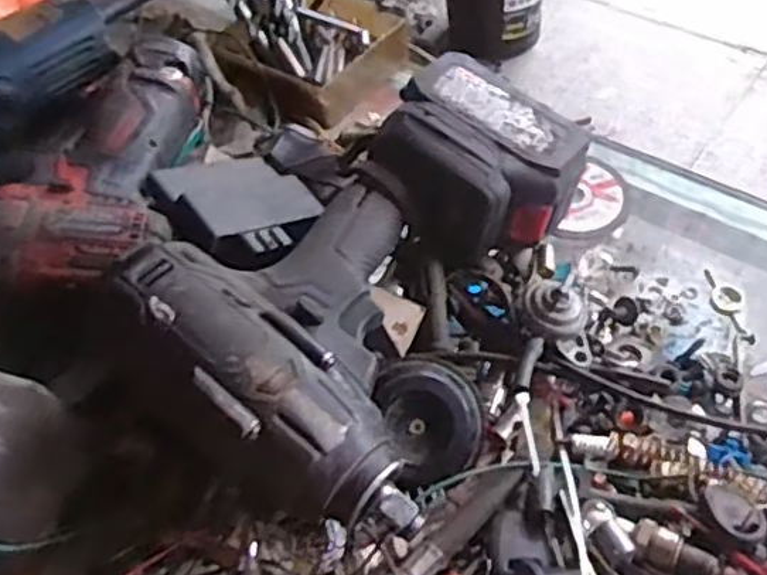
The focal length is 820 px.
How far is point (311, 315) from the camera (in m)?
0.390
